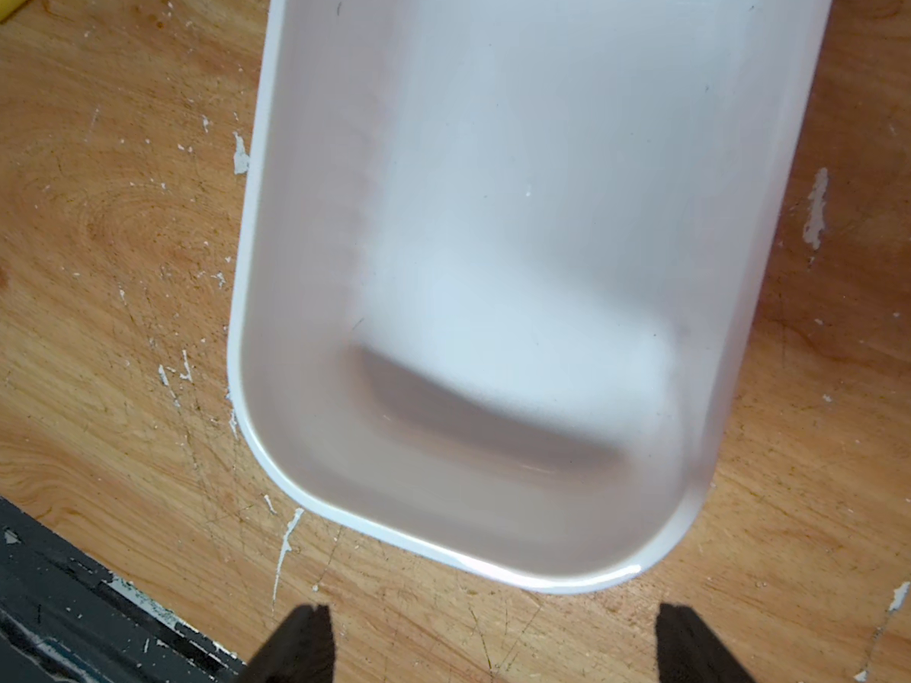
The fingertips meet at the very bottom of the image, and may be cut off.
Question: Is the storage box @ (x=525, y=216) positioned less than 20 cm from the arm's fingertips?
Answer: Yes

